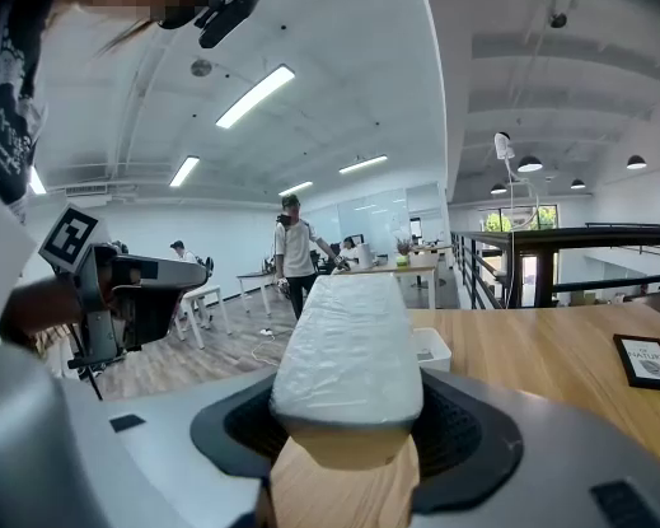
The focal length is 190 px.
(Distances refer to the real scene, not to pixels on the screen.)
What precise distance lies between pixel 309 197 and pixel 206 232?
3.254 metres

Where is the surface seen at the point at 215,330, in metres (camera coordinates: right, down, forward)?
(-1.992, 1.103, 3.000)

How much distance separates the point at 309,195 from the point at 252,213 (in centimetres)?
193.8

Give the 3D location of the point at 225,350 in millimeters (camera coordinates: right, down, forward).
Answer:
(-1349, 1073, 2191)

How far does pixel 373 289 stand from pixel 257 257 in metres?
6.370

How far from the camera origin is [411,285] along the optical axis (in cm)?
373.8

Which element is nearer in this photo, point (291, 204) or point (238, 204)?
point (291, 204)

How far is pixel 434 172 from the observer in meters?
4.169

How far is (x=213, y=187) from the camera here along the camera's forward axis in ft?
15.788

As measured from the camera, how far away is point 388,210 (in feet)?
16.223

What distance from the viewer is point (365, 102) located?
3003mm

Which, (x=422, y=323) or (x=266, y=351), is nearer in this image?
(x=422, y=323)

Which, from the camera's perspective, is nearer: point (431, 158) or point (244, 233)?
point (431, 158)

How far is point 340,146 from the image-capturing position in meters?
4.612

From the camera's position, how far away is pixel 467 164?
4.652m

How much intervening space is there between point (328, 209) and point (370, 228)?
4.884 feet

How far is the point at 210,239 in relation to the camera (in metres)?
5.030

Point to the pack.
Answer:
[347,337]
